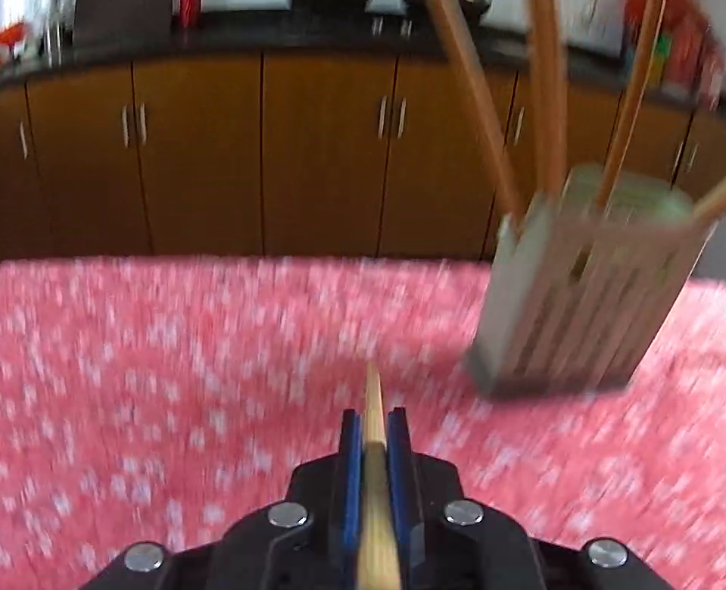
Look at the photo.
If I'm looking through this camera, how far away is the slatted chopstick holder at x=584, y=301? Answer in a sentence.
The estimated depth of the slatted chopstick holder at x=584, y=301 from the camera is 0.25m.
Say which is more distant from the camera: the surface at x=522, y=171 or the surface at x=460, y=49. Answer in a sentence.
For the surface at x=522, y=171 versus the surface at x=460, y=49, the deeper object is the surface at x=522, y=171.
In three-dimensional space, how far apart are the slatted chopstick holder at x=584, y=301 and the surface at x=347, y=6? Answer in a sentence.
Measured in 3D, the distance from the slatted chopstick holder at x=584, y=301 to the surface at x=347, y=6 is 1.35m.
